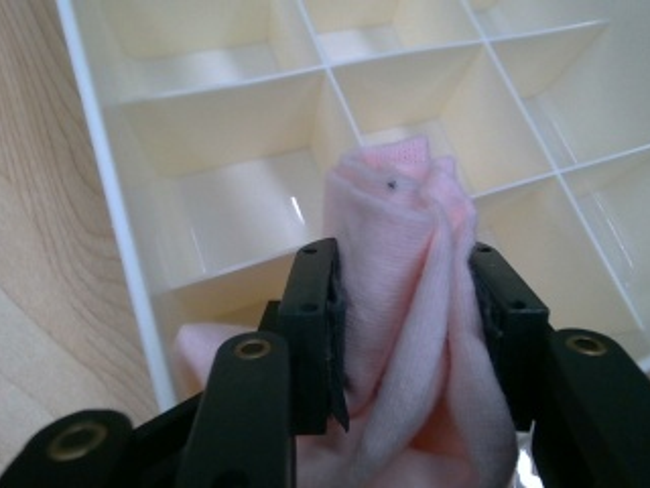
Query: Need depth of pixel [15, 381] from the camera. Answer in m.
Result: 0.148 m
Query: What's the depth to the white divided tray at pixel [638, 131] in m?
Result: 0.183 m
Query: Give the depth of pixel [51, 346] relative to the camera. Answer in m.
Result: 0.152 m
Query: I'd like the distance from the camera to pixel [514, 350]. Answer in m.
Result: 0.071 m
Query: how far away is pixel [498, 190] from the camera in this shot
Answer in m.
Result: 0.145 m
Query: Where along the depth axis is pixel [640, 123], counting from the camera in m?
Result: 0.182 m
